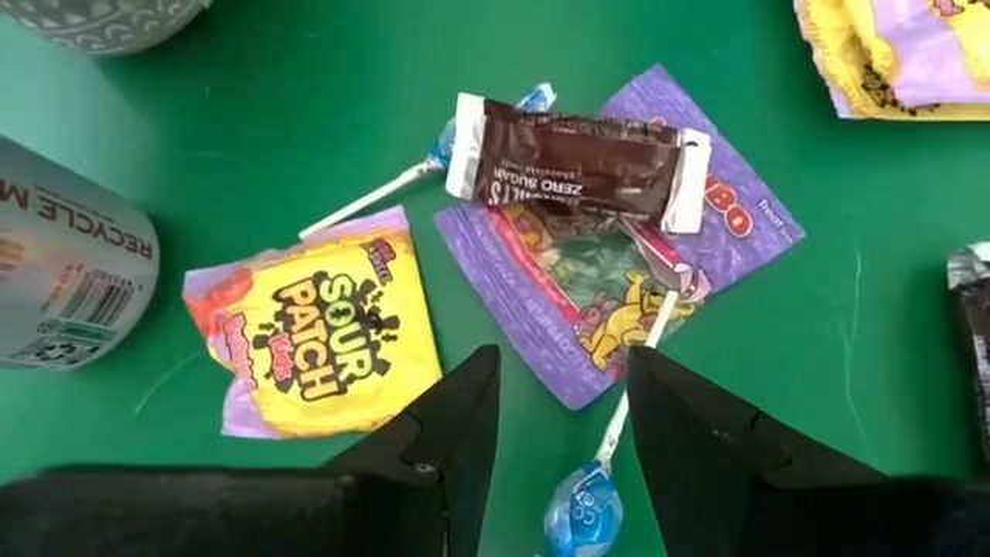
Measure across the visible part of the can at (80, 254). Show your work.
True span ≈ 6.3 cm
Edges: (80, 177), (80, 367)
Span in the image = 367 - 177 = 190 px
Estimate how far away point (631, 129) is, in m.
0.147
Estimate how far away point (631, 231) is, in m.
0.157
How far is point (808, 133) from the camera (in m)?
0.162
